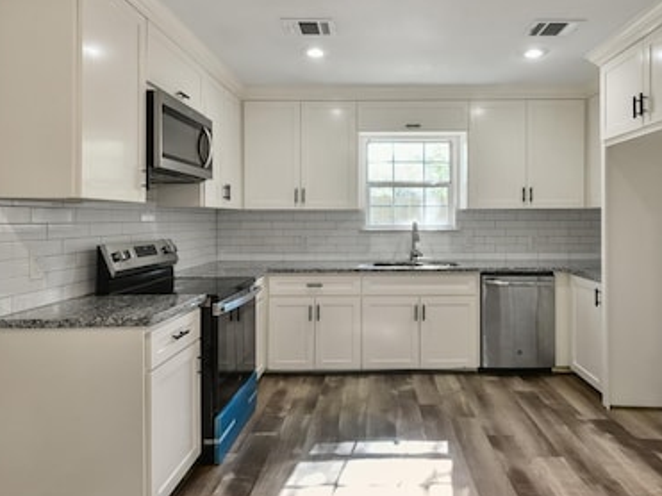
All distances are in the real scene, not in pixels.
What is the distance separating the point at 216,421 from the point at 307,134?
2.49 meters

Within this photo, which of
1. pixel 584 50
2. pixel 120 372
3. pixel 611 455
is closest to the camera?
pixel 120 372

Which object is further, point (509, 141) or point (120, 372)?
point (509, 141)

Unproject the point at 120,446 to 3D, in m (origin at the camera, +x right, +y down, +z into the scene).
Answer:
(-0.80, 0.77, 2.11)

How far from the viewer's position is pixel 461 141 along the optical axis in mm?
4359

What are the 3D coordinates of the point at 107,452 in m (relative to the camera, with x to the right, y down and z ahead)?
(-0.85, 0.78, 2.11)

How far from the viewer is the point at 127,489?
2.12 metres

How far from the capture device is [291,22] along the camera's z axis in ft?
9.11

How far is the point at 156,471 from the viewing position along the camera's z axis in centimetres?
221

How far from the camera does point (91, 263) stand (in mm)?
2759

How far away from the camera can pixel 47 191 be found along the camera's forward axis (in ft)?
6.83

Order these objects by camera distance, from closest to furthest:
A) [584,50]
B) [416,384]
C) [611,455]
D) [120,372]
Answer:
[120,372] → [611,455] → [584,50] → [416,384]

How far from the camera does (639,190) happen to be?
3110mm

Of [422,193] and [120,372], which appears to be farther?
[422,193]

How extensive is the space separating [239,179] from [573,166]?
2845 millimetres

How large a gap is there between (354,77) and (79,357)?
9.21 ft

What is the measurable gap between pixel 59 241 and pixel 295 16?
1.64 meters

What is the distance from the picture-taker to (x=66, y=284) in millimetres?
2557

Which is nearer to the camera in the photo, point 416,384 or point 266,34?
point 266,34

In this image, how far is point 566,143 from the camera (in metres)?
4.11

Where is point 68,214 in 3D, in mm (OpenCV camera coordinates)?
(-1246, -170, 2568)

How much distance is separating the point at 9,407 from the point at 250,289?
4.72 feet

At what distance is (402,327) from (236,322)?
1583 mm
